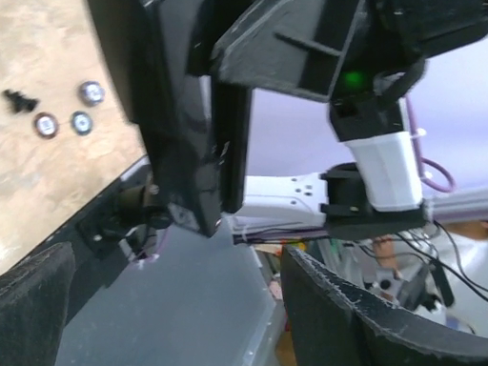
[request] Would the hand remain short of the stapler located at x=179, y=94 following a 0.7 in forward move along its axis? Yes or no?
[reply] yes
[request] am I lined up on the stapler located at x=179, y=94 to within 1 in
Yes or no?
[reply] no
